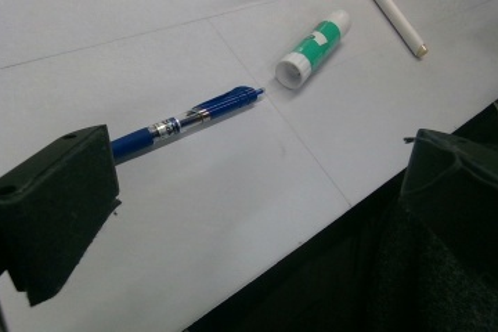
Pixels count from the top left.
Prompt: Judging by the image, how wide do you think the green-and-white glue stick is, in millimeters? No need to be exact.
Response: 22 millimetres

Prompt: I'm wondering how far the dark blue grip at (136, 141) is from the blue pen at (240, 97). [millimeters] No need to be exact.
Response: 82 millimetres

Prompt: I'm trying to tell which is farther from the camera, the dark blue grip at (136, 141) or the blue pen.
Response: the blue pen

